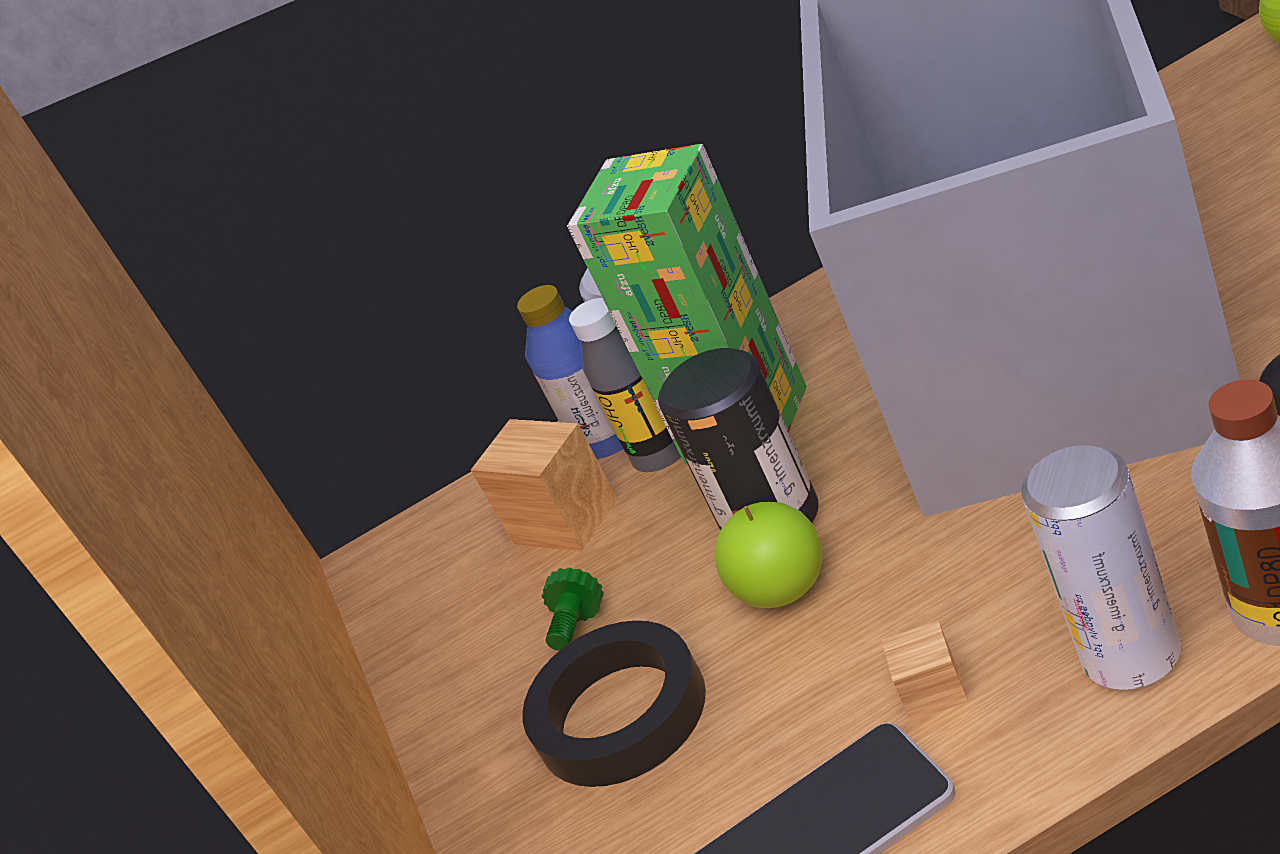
**distance from camera to the can located at (1102, 566)?
A) 15 in B) 10 in C) 35 in D) 23 in**
C

**Which has more distance from the camera: point (278, 384) or point (671, 336)?
A) point (278, 384) B) point (671, 336)**
A

**Need depth of the bottle located at (621, 389) from the camera.
A) 73 in B) 20 in C) 31 in D) 48 in**
D

